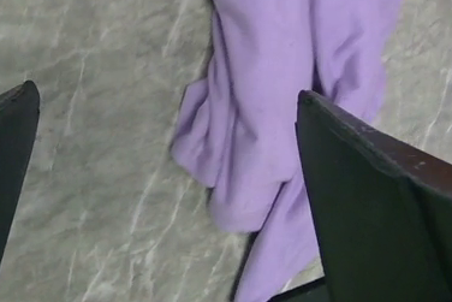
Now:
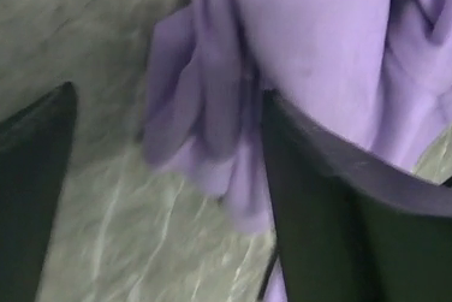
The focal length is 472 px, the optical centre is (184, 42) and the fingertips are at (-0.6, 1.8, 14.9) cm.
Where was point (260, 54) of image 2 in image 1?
[239, 97]
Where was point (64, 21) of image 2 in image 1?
[146, 73]
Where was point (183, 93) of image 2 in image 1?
[198, 120]
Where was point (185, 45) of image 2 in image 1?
[201, 97]
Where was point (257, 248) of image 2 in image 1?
[228, 255]
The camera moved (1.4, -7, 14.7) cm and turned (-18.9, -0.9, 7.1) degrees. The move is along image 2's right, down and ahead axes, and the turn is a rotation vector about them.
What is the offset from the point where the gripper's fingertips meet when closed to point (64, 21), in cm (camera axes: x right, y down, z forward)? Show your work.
Match in image 1: (146, 73)
Lens distortion: small
With the camera's turn undone = (146, 73) rotated by (18.9, 0.9, -7.1) degrees = (147, -81)
Disparity in y = -81 - 21 = -102 px
Pixels from centre = -81 - 42 = -123 px
Depth = (focal length × move down - pixels from centre × move ahead) / disparity = (472 × (-7) - (-123) × 14.7) / (-102) = (-3304 - (-1808.1)) / (-102) = -1495.9 / (-102) = 14.7 cm
Right of the camera = (x - centre x) × depth / focal length = (64 - 184) × 14.7 / 472 = -3.7 cm
Down from the camera = (y - centre y) × depth / focal length = (21 - 42) × 14.7 / 472 = -0.7 cm
Offset = (right, down, depth) - fingertips = (-3.7, -0.7, 14.7) - (-0.6, 1.8, 14.9) = (-3.1, -2.5, -0.2) cm
Is that point where the fingertips would close? no
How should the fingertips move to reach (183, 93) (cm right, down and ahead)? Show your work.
Match in image 1: (198, 120)
Lens distortion: small
With the camera's turn undone = (198, 120) rotated by (18.9, 0.9, -7.1) degrees = (205, -40)
Disparity in y = -40 - 93 = -133 px
Pixels from centre = -40 - 42 = -82 px
Depth = (focal length × move down - pixels from centre × move ahead) / disparity = (472 × (-7) - (-82) × 14.7) / (-133) = (-3304 - (-1205.4)) / (-133) = -2098.6 / (-133) = 15.8 cm
Right of the camera = (x - centre x) × depth / focal length = (183 - 184) × 15.8 / 472 = 0.0 cm
Down from the camera = (y - centre y) × depth / focal length = (93 - 42) × 15.8 / 472 = 1.7 cm
Offset = (right, down, depth) - fingertips = (0.0, 1.7, 15.8) - (-0.6, 1.8, 14.9) = (0.6, -0.1, 0.9) cm
Is that point where the fingertips would close? maybe
